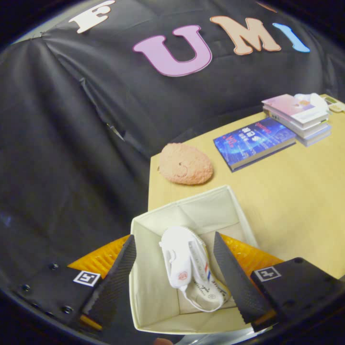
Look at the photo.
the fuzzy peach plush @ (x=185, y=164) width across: 16.7 centimeters
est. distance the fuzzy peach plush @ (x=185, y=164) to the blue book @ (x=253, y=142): 24.0 centimeters
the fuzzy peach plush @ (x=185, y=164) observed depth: 44.4 centimeters
